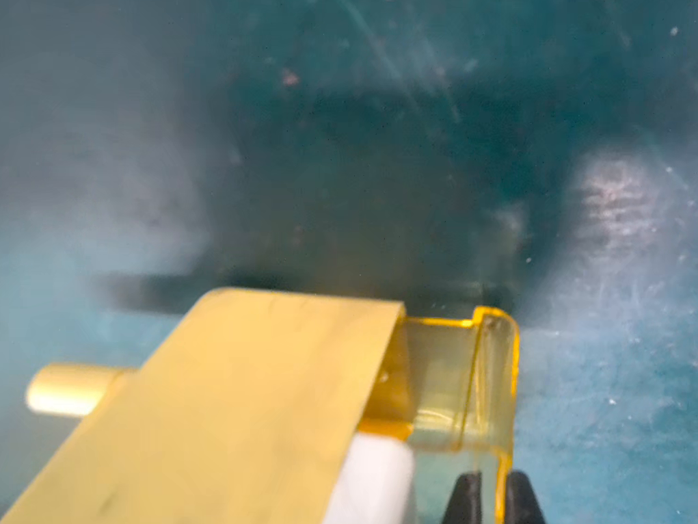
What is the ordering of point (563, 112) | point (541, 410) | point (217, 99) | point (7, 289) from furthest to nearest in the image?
point (7, 289) > point (541, 410) > point (217, 99) > point (563, 112)

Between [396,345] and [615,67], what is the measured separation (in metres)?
0.072

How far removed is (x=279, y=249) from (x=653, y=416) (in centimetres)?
10.6

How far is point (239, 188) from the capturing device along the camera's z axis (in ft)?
0.364

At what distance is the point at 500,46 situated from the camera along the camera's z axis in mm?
74

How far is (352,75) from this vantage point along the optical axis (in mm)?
87

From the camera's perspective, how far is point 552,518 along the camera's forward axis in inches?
5.92

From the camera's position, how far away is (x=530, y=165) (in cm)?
8.4

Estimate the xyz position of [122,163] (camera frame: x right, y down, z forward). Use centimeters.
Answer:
(-4.8, -2.1, 11.8)

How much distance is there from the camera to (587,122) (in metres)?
0.075

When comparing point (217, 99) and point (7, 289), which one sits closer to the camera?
point (217, 99)

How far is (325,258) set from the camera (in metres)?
0.114

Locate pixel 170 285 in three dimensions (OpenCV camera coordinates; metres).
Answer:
(-0.044, 0.005, 0.137)

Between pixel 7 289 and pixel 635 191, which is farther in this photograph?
pixel 7 289

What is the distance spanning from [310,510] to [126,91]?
84mm

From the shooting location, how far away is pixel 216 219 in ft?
0.388

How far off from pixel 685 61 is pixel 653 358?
2.64 inches

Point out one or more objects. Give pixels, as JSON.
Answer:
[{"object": "amber tray", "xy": [452, 377]}]
